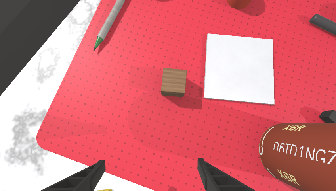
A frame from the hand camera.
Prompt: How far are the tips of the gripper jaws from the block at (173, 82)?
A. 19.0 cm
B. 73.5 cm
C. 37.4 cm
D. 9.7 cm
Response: D

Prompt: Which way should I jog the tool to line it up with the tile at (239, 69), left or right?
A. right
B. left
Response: A

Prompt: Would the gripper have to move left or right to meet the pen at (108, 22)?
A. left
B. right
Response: A

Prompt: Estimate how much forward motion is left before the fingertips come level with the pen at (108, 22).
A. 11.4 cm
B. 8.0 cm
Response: A

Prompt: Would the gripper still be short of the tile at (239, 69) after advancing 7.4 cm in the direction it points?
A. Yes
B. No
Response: A

